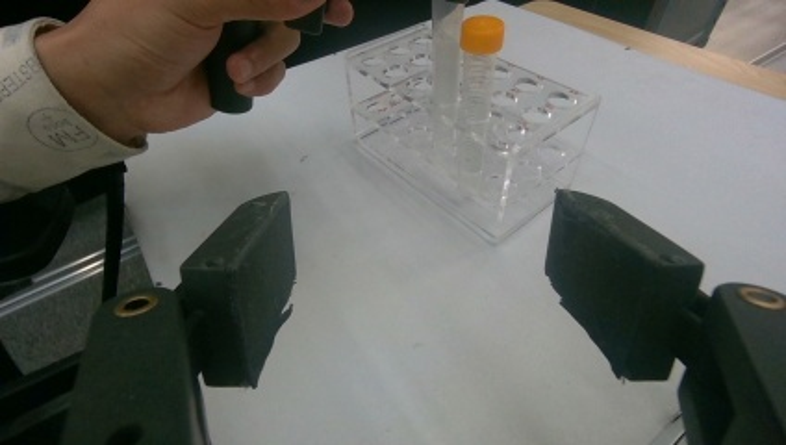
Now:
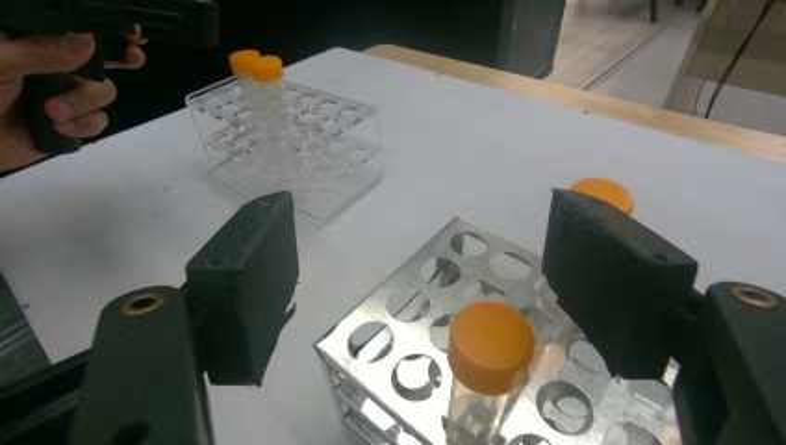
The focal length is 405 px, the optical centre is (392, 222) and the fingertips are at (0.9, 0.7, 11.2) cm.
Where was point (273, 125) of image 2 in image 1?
[462, 108]
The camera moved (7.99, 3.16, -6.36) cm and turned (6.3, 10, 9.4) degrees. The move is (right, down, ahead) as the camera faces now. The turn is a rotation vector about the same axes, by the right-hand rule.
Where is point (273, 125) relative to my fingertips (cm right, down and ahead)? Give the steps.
Match in image 1: (462, 108)
Lens distortion: small
Corrected for the turn = (462, 108) rotated by (-6.3, -10, -9.4) degrees = (375, 152)
Disparity in x = 375 - 273 = 102 px
Pixels from centre = 375 - 392 = -17 px
Depth = (focal length * move right - pixels from centre * move ahead) / disparity = (405 * 7.99 - (-17) * (-6.36)) / 102 = (3235.95 - 108.12) / 102 = 3127.83 / 102 = 30.7 cm
Right of the camera = (x - centre x) * depth / focal length = (273 - 392) * 30.7 / 405 = -9.0 cm
Down from the camera = (y - centre y) * depth / focal length = (125 - 222) * 30.7 / 405 = -7.4 cm
From the fingertips = (right, down, depth) - fingertips = (-9.0, -7.4, 30.7) - (0.9, 0.7, 11.2) = (-9.9, -8.1, 19.5) cm
Between the fingers? no
